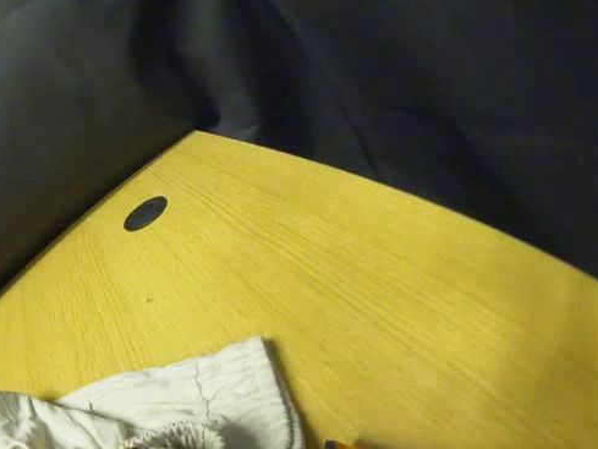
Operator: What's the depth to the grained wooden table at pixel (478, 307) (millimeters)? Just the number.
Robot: 210
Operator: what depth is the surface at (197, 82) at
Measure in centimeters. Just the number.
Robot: 58.3
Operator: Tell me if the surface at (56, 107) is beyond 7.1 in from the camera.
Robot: Yes.
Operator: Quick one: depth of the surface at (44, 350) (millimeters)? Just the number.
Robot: 309
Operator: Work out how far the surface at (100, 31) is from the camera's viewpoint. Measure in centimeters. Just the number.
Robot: 44.5
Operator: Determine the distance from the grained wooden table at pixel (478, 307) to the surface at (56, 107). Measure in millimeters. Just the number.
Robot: 539
